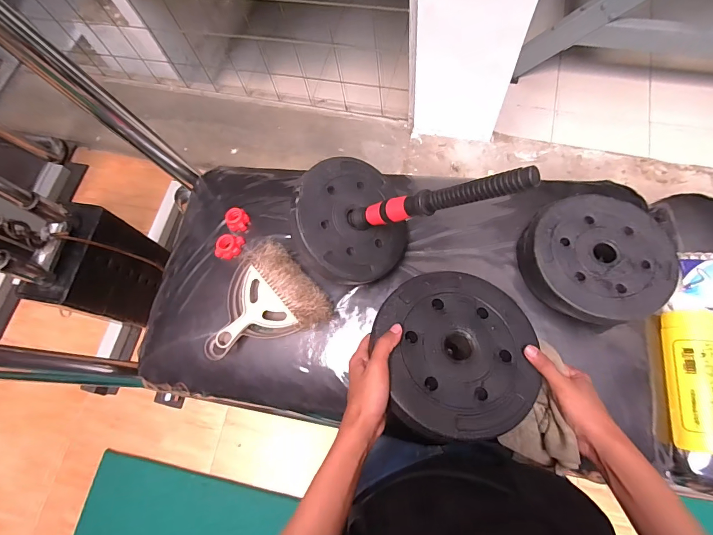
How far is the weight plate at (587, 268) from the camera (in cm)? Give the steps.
Opposite edges: (517, 260), (678, 260)
Real size ≈ 23.0 cm
Size in pixels = 678 - 517 = 161 px
Focal length ≈ 370 px
Distance from the camera = focal length × real size / size in pixels = 370 × 23.0 / 161 = 52.9 cm
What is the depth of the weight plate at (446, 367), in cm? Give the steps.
Opposite edges: (456, 271), (456, 441)
Real size ≈ 19.0 cm
Size in pixels = 441 - 271 = 170 px
Distance from the camera = focal length × real size / size in pixels = 370 × 19.0 / 170 = 41.4 cm
